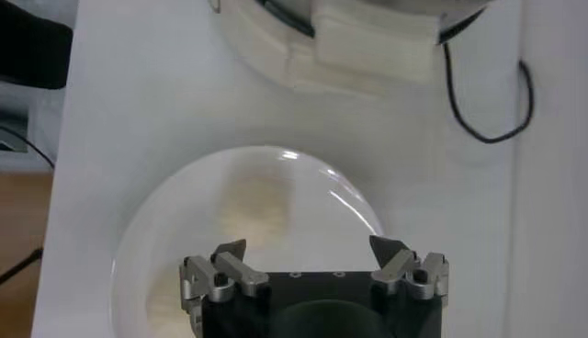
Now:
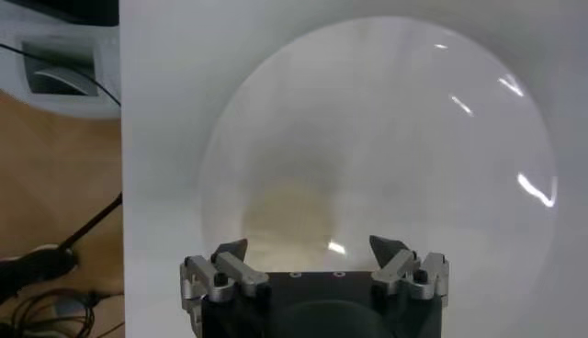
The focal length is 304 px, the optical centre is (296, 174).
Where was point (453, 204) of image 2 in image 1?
hidden
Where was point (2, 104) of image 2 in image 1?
out of view
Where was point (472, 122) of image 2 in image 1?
[334, 214]
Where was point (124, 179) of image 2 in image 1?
[46, 256]
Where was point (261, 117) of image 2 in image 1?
[172, 208]
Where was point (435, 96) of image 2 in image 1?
[307, 195]
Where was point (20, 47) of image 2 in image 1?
out of view
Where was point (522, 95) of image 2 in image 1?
[365, 196]
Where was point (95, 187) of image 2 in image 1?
[7, 242]
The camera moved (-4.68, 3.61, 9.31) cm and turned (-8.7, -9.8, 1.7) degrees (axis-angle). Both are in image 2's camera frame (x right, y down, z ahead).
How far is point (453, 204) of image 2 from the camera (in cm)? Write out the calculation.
In image 1: hidden, so can't triangulate
Depth ≈ 27.7 cm
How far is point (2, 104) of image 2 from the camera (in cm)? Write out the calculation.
In image 1: out of view, so can't triangulate
Depth ≈ 93.6 cm
